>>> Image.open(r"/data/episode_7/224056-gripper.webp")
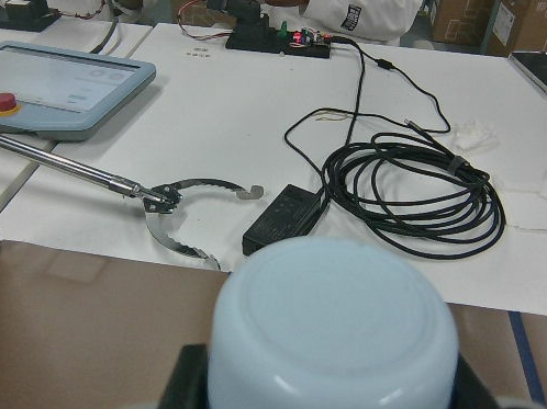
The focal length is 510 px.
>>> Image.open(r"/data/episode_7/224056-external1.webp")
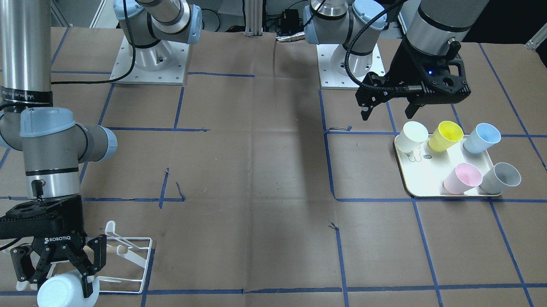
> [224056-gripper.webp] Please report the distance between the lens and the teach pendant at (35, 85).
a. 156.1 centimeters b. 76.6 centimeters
b
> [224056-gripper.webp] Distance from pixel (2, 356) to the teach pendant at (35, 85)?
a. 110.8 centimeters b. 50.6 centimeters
b
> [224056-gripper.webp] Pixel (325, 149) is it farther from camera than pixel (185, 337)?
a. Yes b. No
a
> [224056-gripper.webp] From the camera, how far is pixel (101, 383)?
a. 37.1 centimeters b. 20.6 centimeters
a
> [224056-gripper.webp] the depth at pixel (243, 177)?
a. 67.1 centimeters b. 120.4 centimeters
a
